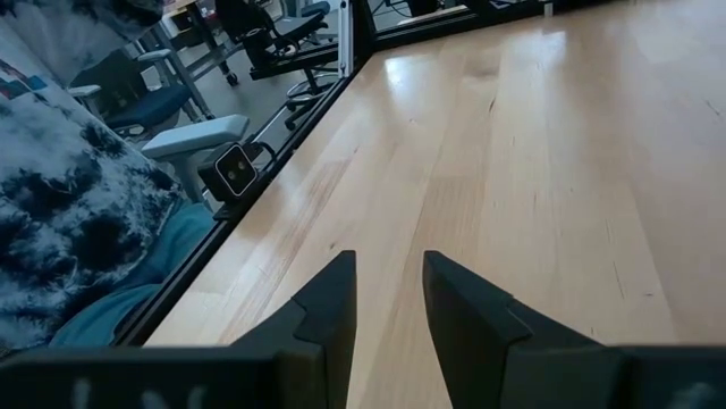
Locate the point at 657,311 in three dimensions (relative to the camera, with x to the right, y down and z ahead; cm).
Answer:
(14.9, 5.4, 18.1)

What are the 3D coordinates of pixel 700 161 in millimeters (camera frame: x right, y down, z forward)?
(232, -29, 246)

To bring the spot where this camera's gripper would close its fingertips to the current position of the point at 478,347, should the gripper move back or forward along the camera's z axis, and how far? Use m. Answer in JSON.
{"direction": "back", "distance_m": 0.040}

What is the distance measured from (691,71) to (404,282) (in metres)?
0.333

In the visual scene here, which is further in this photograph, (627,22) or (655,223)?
(627,22)

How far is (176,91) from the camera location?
8.866 ft

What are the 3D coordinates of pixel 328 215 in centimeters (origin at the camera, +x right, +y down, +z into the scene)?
(-2.9, 1.0, 33.6)

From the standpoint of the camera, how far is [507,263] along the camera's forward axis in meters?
0.234

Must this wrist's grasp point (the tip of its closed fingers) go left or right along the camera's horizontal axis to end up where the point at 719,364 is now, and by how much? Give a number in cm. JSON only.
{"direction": "right", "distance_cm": 2.2}

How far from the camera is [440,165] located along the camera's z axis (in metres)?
0.342

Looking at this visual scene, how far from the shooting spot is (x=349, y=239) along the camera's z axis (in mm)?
301

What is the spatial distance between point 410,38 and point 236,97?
327.5 centimetres

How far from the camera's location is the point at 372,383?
0.201m

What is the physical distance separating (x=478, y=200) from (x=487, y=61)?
11.61 inches

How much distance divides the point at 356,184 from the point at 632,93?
0.269 meters

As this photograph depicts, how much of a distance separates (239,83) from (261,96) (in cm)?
35.0

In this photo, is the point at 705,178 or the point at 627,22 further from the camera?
the point at 627,22

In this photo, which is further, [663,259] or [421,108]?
[421,108]

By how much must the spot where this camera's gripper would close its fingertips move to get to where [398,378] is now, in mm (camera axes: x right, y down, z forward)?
(10, 76, 88)

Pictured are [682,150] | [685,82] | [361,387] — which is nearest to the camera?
[361,387]

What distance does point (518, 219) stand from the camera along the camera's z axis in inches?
10.18

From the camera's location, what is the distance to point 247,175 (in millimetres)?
402

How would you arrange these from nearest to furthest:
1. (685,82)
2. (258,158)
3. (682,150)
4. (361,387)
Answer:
(361,387), (682,150), (685,82), (258,158)

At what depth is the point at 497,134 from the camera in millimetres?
351

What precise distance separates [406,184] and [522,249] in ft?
0.412

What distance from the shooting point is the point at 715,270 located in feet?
0.616

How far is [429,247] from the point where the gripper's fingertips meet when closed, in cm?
16.2
